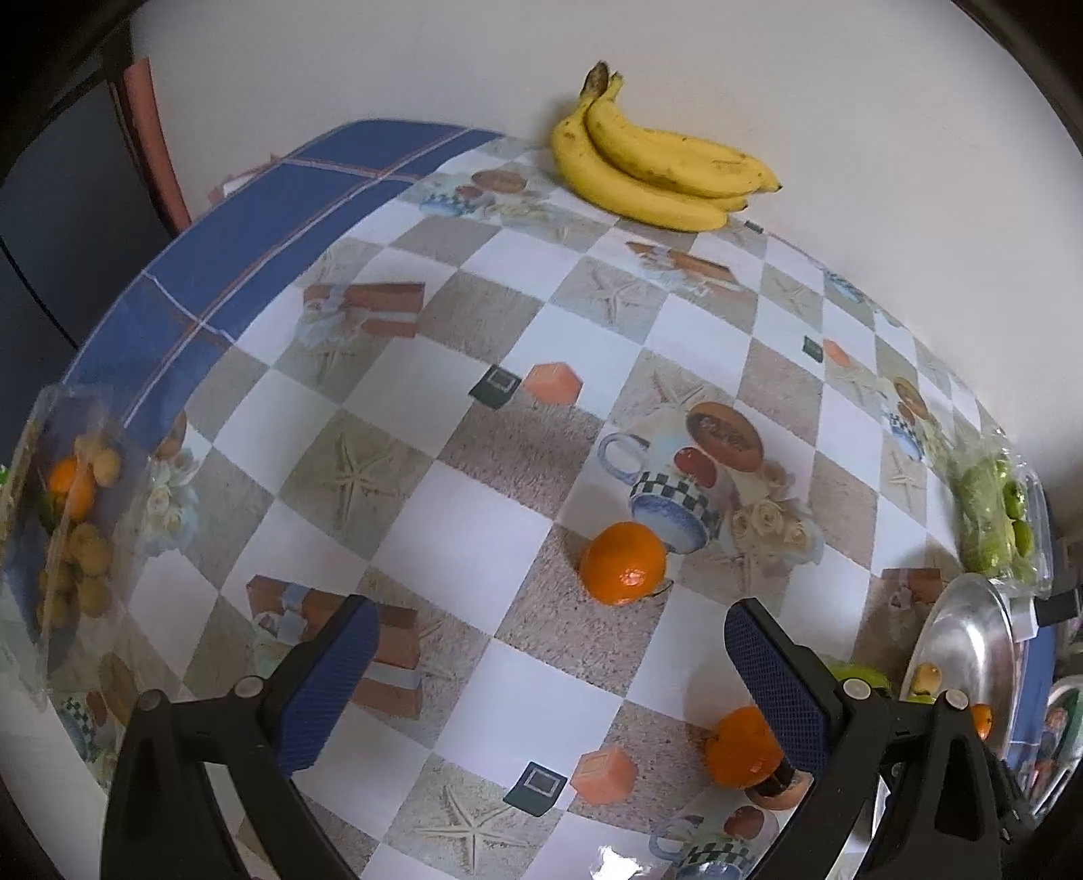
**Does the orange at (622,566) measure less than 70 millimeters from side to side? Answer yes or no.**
yes

